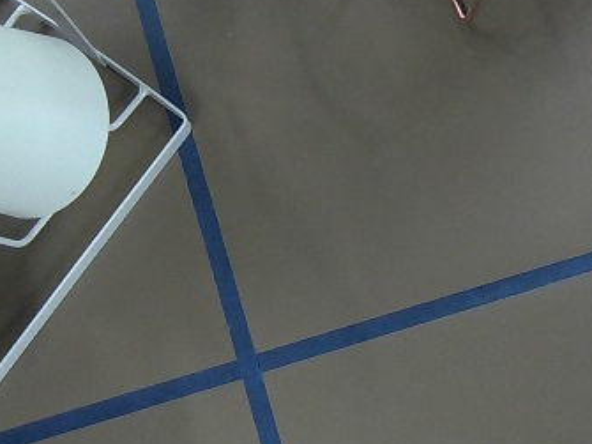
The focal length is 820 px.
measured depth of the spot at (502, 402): 412 mm
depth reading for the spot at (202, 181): 439 mm
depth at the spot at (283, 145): 440 mm
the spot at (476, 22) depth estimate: 445 mm
